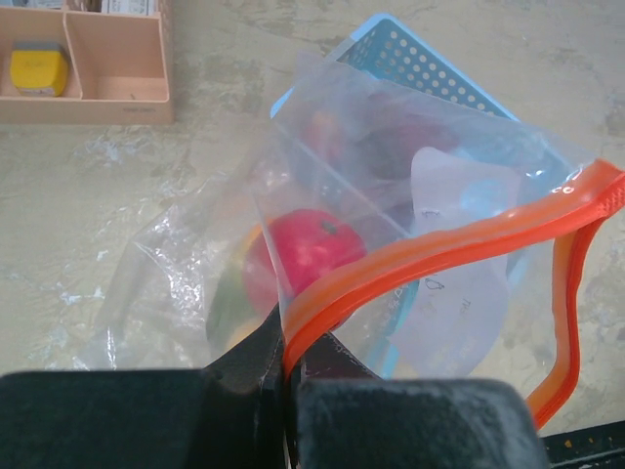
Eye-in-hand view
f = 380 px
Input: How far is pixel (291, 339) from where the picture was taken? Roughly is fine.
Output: 10 centimeters
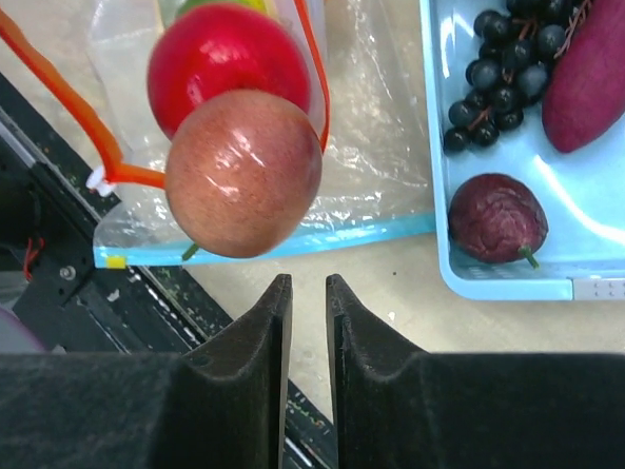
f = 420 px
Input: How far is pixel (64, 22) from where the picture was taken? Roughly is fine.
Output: 42 centimeters
